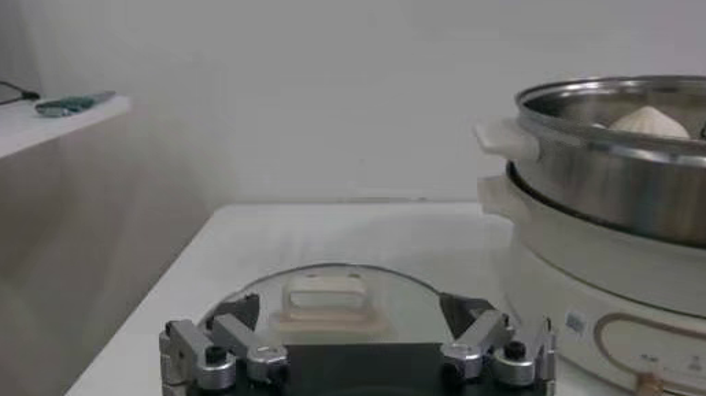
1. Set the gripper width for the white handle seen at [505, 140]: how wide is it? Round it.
5 cm
